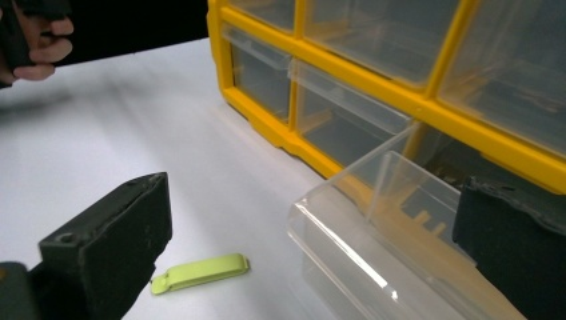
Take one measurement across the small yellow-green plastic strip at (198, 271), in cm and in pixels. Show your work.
True span ≈ 1.6 cm
Endpoints: (196, 261), (201, 283)
Apparent span = √((201 − 196)² + (283 − 261)²) = 23 px
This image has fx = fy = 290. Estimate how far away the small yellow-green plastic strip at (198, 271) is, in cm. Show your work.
Distance from the camera = focal length × true span / apparent span = 290 × 1.6 / 23 = 20.2 cm
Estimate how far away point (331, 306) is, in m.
0.194
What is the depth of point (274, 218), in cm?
25.2
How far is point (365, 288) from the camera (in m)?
0.113
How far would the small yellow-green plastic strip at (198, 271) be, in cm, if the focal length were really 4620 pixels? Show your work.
Distance from the camera = focal length × true span / apparent span = 4620 × 1.6 / 23 = 321.4 cm
